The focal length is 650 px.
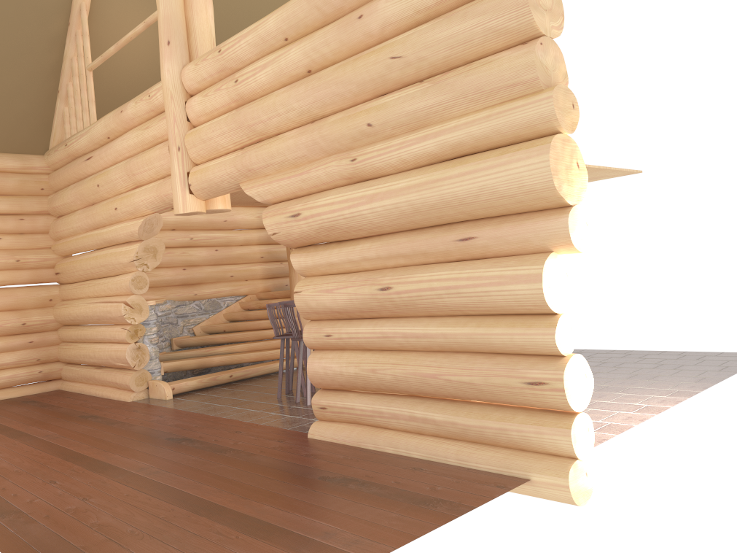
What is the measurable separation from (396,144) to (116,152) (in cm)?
593

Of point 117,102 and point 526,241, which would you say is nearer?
point 526,241

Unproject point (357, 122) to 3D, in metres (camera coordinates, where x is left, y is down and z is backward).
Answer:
(0.10, -1.40, -5.87)

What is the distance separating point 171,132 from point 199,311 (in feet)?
15.5

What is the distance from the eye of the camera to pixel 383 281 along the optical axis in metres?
5.78

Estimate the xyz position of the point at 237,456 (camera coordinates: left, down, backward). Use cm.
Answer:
(124, 169, -609)

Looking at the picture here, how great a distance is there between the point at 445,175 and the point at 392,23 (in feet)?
5.05

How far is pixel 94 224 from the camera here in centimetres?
1056

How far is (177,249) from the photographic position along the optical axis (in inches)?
469

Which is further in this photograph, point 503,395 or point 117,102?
point 117,102

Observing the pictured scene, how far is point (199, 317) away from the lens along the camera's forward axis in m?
12.2

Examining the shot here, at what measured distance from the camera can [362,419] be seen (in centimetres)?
611

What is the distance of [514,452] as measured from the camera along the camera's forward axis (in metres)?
4.91

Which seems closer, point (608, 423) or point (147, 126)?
point (608, 423)

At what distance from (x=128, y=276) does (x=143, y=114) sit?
8.10 ft

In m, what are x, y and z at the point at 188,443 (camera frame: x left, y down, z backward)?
(1.89, 1.75, -6.77)

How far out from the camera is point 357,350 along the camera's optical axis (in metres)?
6.22

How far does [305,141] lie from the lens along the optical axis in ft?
21.1

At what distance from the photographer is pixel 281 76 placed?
6.83 meters

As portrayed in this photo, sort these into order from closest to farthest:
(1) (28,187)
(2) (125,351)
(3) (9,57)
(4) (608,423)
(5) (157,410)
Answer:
(4) (608,423)
(5) (157,410)
(2) (125,351)
(3) (9,57)
(1) (28,187)

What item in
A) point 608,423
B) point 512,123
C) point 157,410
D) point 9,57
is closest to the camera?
point 512,123

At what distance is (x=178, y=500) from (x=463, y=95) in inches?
150

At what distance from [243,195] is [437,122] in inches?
217
